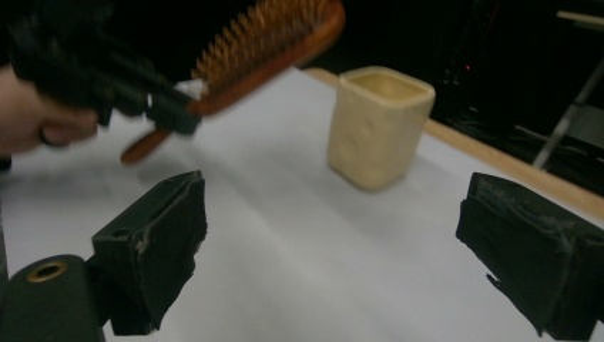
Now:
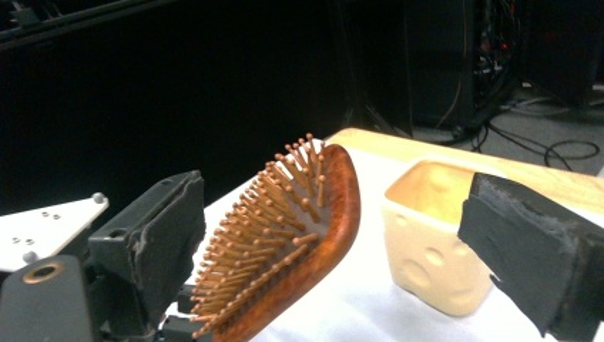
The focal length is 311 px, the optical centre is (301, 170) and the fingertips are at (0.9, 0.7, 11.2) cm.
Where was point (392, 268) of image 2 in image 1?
[329, 150]
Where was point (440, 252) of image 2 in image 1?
[373, 125]
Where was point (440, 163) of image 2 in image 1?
[393, 78]
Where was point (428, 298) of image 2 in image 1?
[348, 173]
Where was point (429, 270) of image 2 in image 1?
[359, 143]
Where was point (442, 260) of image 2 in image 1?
[372, 131]
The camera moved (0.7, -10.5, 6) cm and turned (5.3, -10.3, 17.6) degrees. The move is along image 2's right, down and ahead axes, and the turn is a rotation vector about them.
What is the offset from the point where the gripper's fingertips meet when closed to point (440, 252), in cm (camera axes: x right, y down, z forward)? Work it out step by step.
In image 1: (373, 125)
Lens distortion: small
With the camera's turn undone = (373, 125) rotated by (-5.3, 10.3, -17.6) degrees = (419, 123)
Parallax in y = 123 - 252 = -129 px
Pixels from centre = 123 - 170 = -47 px
Depth = (focal length * move down - pixels from centre * move ahead) / parallax = (311 * (-10.5) - (-47) * 6) / (-129) = (-3265.5 - (-282)) / (-129) = -2983.5 / (-129) = 23.1 cm
Right of the camera ≈ 10.5 cm
Down from the camera ≈ 6.2 cm
From the fingertips = (right, down, depth) - fingertips = (10.5, 6.2, 23.1) - (0.9, 0.7, 11.2) = (9.6, 5.5, 11.9) cm
Would closing now pinch that exact spot? no
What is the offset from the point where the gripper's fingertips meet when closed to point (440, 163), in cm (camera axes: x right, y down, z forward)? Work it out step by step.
In image 1: (393, 78)
Lens distortion: small
With the camera's turn undone = (393, 78) rotated by (-5.3, 10.3, -17.6) degrees = (423, 71)
Parallax in y = 71 - 163 = -92 px
Pixels from centre = 71 - 170 = -99 px
Depth = (focal length * move down - pixels from centre * move ahead) / parallax = (311 * (-10.5) - (-99) * 6) / (-92) = (-3265.5 - (-594)) / (-92) = -2671.5 / (-92) = 29.0 cm
Right of the camera = (x - centre x) * depth / focal length = (440 - 301) * 29.0 / 311 = 13.0 cm
Down from the camera = (y - centre y) * depth / focal length = (163 - 170) * 29.0 / 311 = -0.7 cm
From the fingertips = (right, down, depth) - fingertips = (13.0, -0.7, 29.0) - (0.9, 0.7, 11.2) = (12.1, -1.4, 17.8) cm
Would closing now pinch that exact spot? no
